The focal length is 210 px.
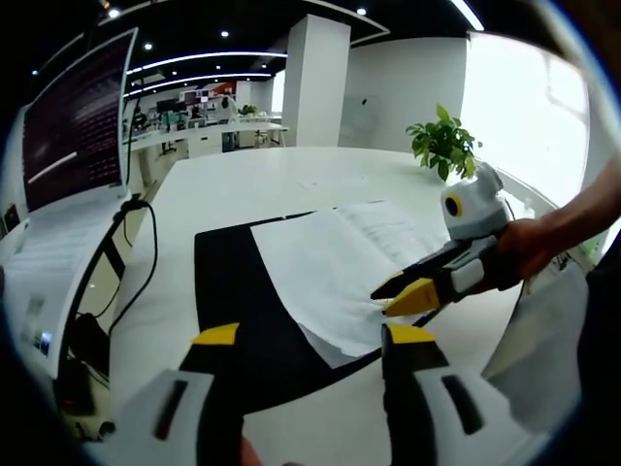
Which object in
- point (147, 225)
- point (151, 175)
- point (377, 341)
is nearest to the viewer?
point (377, 341)

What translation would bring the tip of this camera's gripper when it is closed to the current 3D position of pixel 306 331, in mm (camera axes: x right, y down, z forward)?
(-11, 54, 100)

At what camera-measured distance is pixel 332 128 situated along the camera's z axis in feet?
9.284

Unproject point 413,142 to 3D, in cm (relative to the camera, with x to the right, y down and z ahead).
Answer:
(52.7, -47.6, 90.0)

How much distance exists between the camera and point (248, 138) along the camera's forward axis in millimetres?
4393

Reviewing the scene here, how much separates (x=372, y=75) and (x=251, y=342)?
3.758m

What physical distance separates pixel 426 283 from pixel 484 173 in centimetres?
13.4

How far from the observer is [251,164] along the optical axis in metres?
0.745

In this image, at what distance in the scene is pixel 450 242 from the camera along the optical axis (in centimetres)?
21.9

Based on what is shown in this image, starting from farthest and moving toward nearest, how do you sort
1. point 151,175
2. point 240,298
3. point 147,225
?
point 151,175, point 147,225, point 240,298

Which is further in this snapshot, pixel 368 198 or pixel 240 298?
pixel 368 198

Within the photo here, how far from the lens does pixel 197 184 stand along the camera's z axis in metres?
0.558

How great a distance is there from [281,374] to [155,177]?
3.798 meters

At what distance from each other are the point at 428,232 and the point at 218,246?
43.3 centimetres

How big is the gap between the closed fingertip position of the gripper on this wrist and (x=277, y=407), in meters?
0.116

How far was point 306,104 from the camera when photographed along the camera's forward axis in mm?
2426

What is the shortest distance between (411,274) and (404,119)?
298.7 cm

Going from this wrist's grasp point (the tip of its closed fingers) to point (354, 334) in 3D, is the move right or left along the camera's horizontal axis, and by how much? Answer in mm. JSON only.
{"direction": "right", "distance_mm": 45}

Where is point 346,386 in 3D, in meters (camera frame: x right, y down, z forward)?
(0.034, 0.156, 0.163)

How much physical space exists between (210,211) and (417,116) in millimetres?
2875

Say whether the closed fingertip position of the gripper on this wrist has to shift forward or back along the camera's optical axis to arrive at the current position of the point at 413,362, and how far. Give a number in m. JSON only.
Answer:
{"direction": "back", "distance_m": 0.053}

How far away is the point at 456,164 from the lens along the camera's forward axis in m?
0.800

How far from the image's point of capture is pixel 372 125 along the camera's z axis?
2894 mm

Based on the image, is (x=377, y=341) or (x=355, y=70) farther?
(x=355, y=70)

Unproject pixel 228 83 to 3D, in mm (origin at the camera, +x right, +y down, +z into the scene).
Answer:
(-2918, -5190, 5206)

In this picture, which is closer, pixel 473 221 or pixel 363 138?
pixel 473 221

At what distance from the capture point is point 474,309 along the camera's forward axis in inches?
9.53
